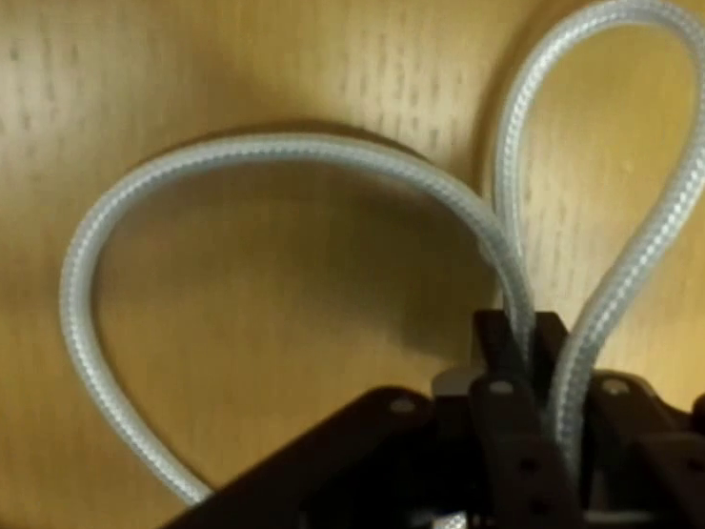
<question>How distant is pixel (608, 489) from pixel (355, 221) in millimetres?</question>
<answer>around 81 mm</answer>
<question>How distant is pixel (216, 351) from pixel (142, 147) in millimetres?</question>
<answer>around 52 mm</answer>
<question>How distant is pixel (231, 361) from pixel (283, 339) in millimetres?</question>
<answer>around 14 mm</answer>
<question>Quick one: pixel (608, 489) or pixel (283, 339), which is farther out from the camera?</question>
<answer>pixel (283, 339)</answer>
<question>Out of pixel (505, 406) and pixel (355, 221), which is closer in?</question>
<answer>pixel (505, 406)</answer>
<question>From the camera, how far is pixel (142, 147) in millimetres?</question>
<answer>around 153 mm</answer>
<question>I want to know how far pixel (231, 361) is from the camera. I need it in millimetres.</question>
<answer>around 175 mm</answer>
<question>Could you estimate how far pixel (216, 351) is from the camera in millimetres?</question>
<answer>around 174 mm</answer>
